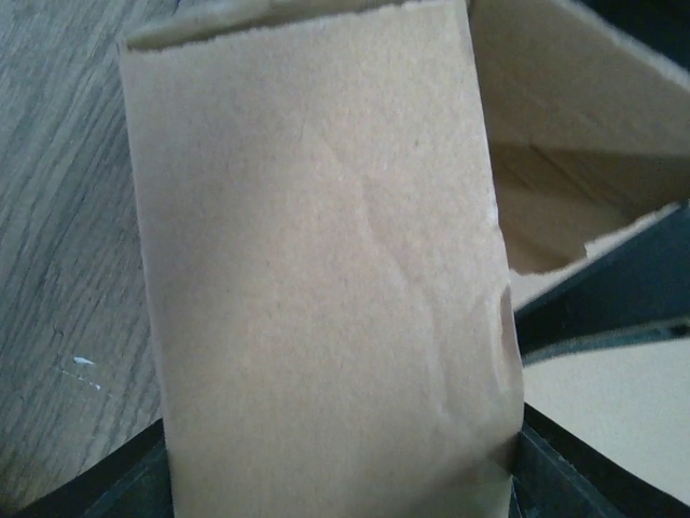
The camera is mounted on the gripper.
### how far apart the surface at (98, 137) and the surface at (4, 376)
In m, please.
Around 0.151 m

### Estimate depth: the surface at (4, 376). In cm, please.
Around 24.7 cm

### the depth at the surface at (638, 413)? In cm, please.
Around 25.9 cm

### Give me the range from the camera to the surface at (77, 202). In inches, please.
Around 9.7 in

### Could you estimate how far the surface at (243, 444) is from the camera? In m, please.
Around 0.075 m

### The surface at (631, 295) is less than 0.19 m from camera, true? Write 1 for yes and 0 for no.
1

